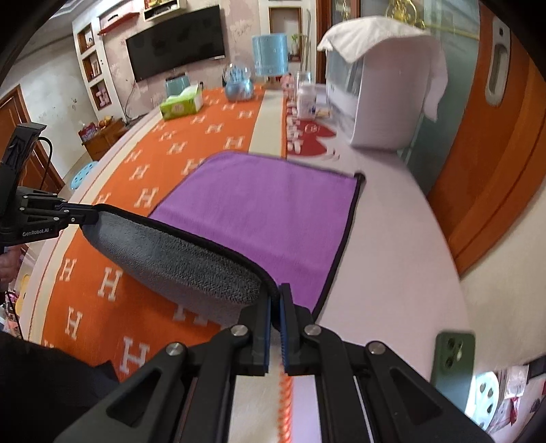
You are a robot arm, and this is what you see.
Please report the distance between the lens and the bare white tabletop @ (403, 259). Approx. 239 mm.
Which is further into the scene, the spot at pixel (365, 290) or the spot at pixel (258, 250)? The spot at pixel (258, 250).
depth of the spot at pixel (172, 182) Approx. 357 mm.
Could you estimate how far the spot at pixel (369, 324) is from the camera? Approx. 196 mm.
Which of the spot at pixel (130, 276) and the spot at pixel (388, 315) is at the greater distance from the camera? The spot at pixel (130, 276).
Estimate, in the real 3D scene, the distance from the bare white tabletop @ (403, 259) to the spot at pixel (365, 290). Approx. 75 mm.
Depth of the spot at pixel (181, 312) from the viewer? Approx. 212 mm.
